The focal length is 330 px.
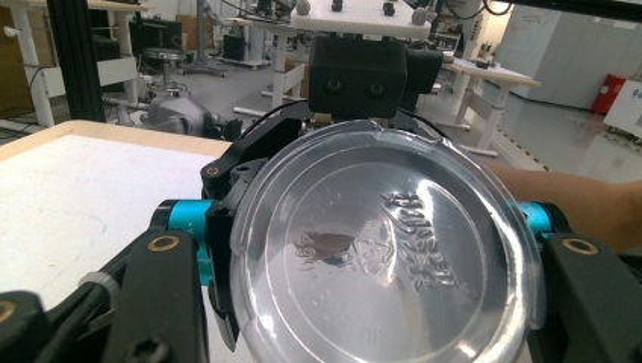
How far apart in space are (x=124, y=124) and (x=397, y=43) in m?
2.24

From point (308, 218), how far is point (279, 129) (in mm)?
83

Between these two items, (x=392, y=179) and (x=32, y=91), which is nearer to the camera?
(x=392, y=179)

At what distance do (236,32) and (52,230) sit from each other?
467.4 cm

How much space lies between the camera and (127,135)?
594 millimetres

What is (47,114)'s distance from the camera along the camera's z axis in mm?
1817

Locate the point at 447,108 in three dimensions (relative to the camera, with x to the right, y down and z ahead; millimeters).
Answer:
(1486, -864, 3865)

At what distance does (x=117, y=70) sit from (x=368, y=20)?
2.64 meters

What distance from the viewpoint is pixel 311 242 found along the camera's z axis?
3.03 inches

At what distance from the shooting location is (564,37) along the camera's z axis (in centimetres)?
429.0

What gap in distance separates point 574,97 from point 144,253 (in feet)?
19.50

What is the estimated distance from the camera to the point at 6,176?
0.39 metres

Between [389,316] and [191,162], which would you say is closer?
[389,316]

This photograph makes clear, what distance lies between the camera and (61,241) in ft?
1.02

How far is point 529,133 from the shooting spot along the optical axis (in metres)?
3.60

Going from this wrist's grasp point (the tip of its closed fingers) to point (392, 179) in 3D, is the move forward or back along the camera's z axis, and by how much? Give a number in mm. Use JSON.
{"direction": "back", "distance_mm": 32}

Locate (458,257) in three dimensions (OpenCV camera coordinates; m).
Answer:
(0.030, 0.017, 0.072)

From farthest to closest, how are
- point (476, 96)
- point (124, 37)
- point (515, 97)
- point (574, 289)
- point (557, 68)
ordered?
point (515, 97) > point (557, 68) > point (476, 96) > point (124, 37) > point (574, 289)

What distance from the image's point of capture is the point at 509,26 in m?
4.54

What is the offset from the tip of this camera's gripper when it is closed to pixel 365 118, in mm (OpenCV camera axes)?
(10, -36, 35)

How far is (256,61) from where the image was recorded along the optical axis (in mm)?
4565

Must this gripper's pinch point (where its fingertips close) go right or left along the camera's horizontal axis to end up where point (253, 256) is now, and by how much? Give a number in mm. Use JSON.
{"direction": "left", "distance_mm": 25}

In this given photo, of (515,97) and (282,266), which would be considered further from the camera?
(515,97)

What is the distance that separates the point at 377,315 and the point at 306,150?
0.139 feet

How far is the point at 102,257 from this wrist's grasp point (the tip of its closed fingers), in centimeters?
28.9

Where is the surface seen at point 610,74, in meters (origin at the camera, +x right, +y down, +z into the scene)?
(3.955, -1.457, 4.456)

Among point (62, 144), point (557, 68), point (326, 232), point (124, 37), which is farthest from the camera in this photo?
point (557, 68)
